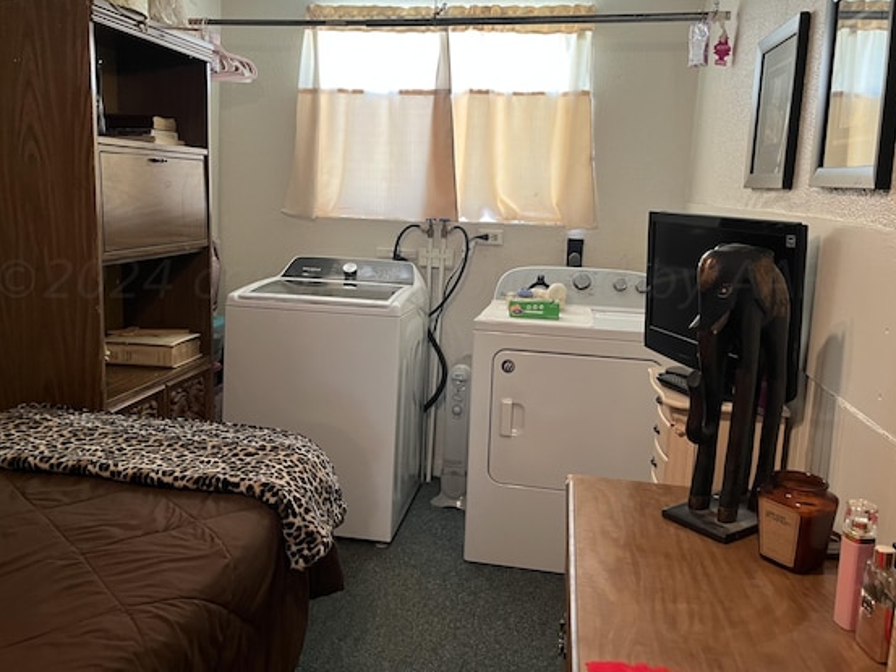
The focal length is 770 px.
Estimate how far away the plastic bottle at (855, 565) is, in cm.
106.0
